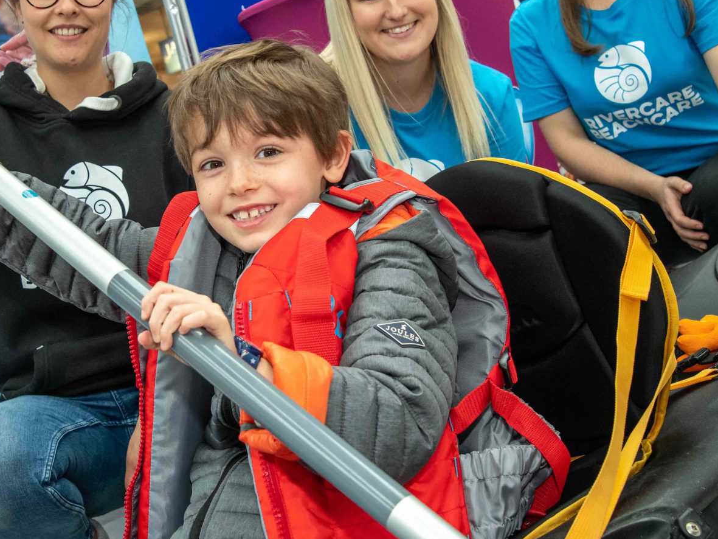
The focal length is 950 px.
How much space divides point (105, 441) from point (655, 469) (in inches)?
33.9

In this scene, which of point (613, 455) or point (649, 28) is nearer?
point (613, 455)

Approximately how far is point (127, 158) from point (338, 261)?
657mm

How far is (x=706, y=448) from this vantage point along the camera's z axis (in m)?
1.19

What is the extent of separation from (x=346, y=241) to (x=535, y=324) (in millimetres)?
353

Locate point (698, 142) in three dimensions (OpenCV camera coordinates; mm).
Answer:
(700, -267, 2042)

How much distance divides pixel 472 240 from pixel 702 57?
3.23 feet

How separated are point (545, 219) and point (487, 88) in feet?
2.24

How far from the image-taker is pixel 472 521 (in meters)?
1.14

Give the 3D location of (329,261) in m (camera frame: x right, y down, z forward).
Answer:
(-0.04, -0.01, 1.12)

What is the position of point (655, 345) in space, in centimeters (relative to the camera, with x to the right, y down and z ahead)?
(37, 9, 126)

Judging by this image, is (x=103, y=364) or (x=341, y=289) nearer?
(x=341, y=289)

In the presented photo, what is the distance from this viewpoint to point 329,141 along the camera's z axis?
49.1 inches

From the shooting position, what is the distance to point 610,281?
50.5 inches

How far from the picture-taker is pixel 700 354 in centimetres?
146

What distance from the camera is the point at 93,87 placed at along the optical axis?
5.59 ft

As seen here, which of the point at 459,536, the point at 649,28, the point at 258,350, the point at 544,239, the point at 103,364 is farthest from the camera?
the point at 649,28

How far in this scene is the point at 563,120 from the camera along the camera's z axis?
2136mm

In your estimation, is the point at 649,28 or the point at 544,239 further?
the point at 649,28

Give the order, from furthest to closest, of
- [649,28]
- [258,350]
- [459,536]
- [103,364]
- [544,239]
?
[649,28] → [103,364] → [544,239] → [258,350] → [459,536]

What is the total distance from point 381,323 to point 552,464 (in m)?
0.32

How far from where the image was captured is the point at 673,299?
4.12 feet

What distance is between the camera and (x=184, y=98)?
123 cm
